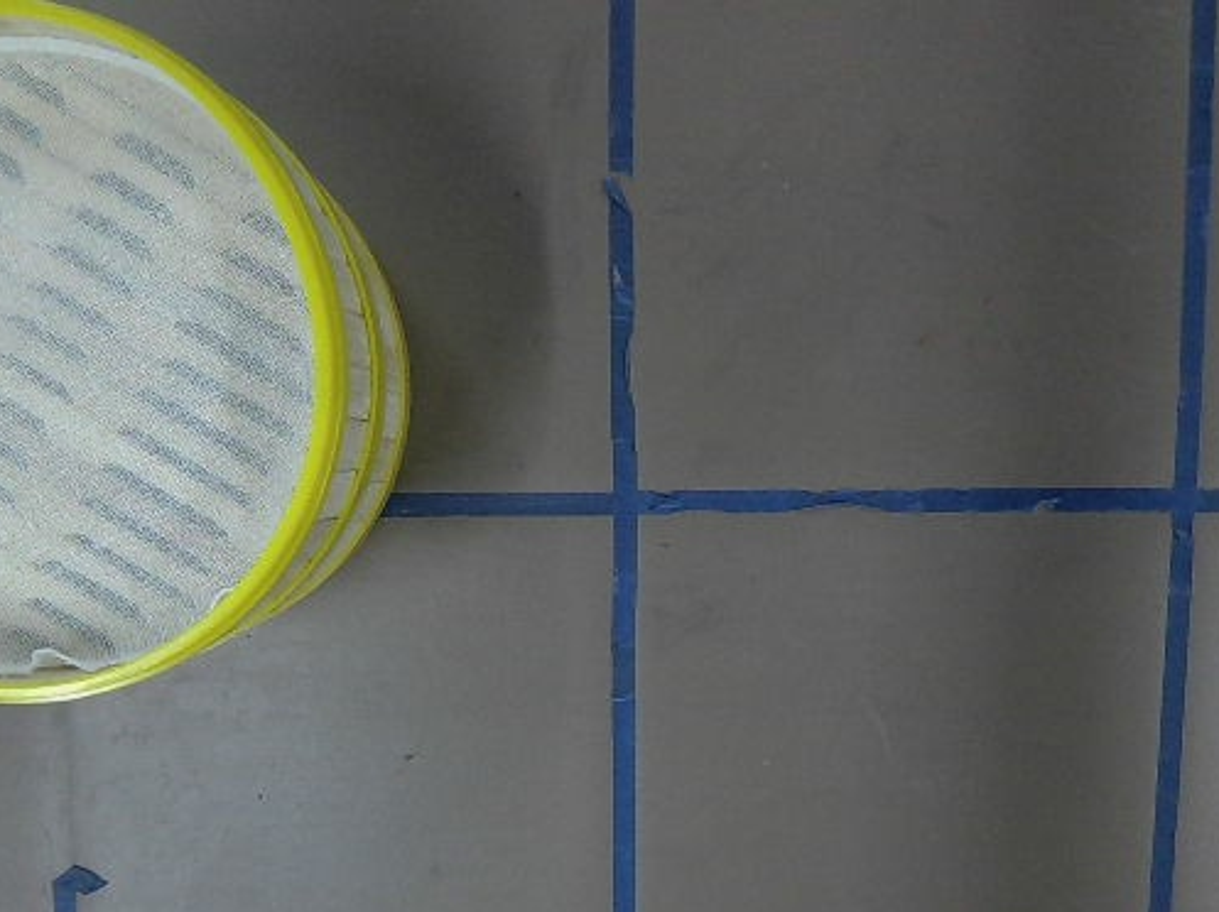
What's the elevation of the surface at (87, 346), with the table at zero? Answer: 8.7 centimetres
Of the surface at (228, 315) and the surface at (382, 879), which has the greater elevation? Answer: the surface at (228, 315)
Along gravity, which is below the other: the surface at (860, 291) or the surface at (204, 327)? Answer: the surface at (860, 291)
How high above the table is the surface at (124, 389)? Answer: 8.7 centimetres
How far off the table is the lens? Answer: 48.2 centimetres
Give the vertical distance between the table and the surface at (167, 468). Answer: 8.7 centimetres
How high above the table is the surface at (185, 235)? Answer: 8.8 centimetres
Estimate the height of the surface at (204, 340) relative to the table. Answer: 8.7 centimetres
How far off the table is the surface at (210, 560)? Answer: 8.6 centimetres
